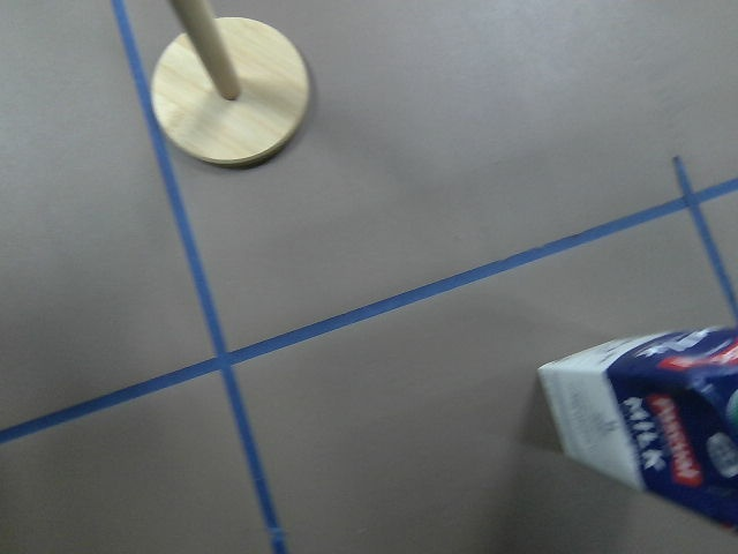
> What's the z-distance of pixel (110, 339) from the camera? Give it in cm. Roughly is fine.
Around 42 centimeters.
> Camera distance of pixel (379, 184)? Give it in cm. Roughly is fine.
About 44 centimeters.
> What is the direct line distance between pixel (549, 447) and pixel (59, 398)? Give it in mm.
approx 379 millimeters
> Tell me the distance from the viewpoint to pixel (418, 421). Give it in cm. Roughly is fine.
Around 41 centimeters.
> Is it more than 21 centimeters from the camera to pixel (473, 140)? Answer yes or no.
yes
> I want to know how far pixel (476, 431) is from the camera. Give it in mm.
It's about 414 millimeters away.
